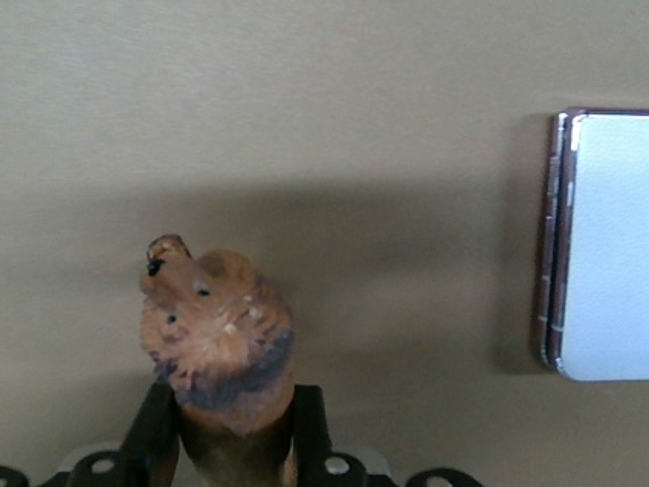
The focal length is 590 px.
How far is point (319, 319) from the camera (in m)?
0.196
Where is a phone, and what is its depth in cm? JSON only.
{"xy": [648, 252], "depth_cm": 18.5}
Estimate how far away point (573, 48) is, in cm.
18.7
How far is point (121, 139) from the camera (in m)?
0.186
